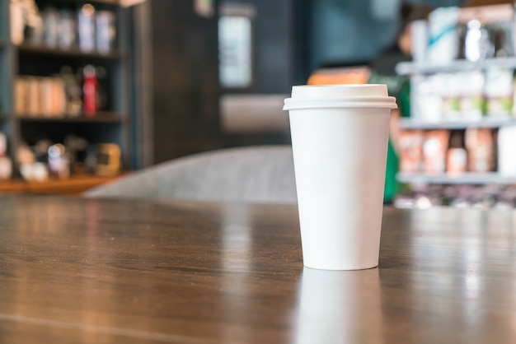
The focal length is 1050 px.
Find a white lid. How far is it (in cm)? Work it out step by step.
Position in the image: (340, 96)
Edges: (285, 99), (395, 98)
Apparent size = √((395 − 285)² + (99 − 98)²) = 110 px
Physical size ≈ 8.9 cm
Depth = focal length × physical size ÷ apparent size = 1050 × 8.9 ÷ 110 = 85.0 cm
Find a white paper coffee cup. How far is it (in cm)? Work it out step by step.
Position in the image: (340, 170)
Edges: (340, 85), (341, 269)
Apparent size = √((341 − 340)² + (269 − 85)²) = 184 px
Physical size ≈ 15.1 cm
Depth = focal length × physical size ÷ apparent size = 1050 × 15.1 ÷ 184 = 86.2 cm
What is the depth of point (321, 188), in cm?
85.9
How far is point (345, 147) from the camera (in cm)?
85.7
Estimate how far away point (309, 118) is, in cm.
85.9
